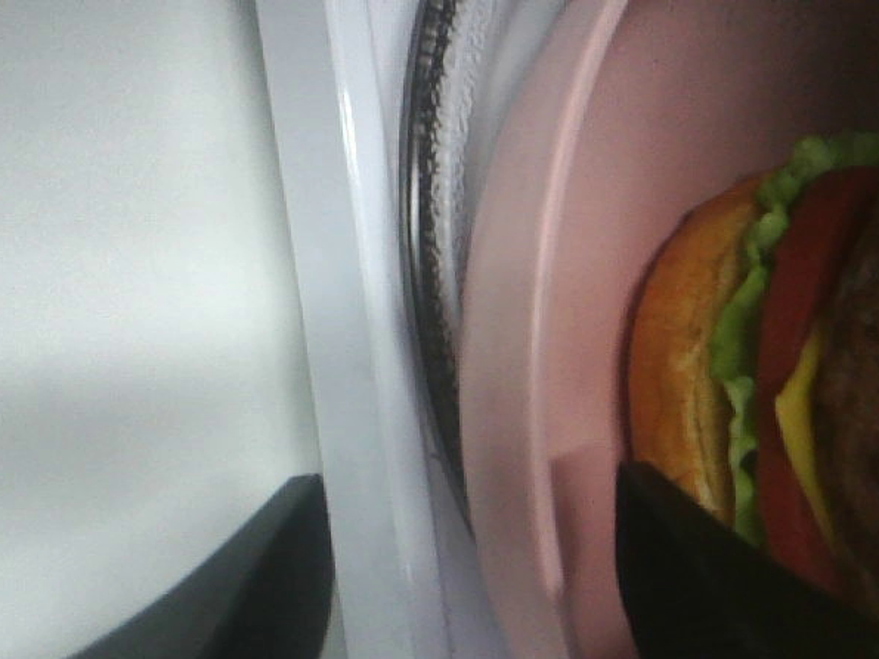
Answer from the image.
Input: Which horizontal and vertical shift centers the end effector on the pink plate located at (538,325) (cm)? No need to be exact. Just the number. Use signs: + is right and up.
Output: +1, +4
